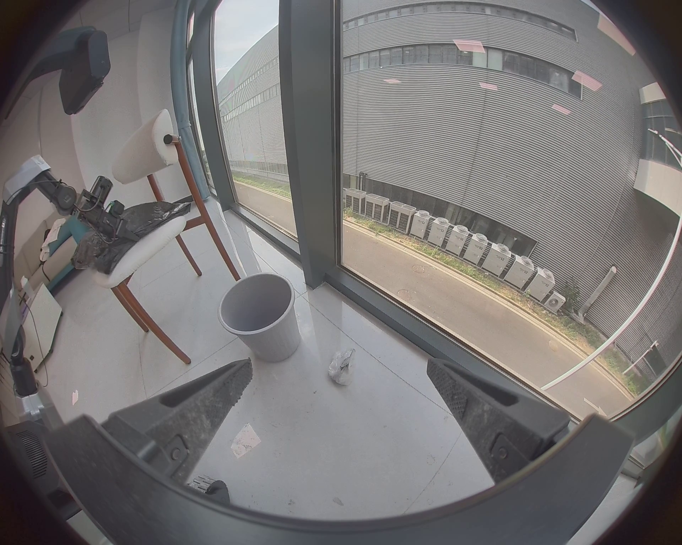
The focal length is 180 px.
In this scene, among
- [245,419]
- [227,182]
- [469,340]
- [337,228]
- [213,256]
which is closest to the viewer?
[245,419]

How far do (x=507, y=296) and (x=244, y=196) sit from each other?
177.2 cm

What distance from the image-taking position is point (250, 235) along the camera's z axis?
4.012 feet

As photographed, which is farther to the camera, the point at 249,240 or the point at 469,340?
the point at 249,240

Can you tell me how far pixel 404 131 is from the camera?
15.38 inches

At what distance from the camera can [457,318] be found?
0.541 m

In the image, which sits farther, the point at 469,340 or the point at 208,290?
the point at 208,290

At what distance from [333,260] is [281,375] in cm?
51.3

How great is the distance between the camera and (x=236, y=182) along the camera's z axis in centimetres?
139.3

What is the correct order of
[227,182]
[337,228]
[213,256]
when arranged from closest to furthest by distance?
[337,228]
[213,256]
[227,182]

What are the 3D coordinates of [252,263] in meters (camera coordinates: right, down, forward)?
(-0.490, -0.050, 0.974)

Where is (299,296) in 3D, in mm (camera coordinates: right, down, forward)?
(-182, 107, 803)

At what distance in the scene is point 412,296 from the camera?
25.24 inches

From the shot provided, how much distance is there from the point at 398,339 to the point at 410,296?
167 mm

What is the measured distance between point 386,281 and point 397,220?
252 mm

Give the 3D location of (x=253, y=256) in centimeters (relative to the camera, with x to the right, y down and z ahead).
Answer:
(-51.0, -9.4, 102.6)

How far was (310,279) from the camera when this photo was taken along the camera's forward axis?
0.803 metres

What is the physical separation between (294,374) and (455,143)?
2.571ft

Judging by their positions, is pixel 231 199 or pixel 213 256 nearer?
pixel 213 256

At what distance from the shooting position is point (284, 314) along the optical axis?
44.8 centimetres

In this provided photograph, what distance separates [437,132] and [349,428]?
2.631ft

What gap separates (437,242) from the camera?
1.594 feet

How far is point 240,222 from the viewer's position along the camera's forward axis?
1.394 metres
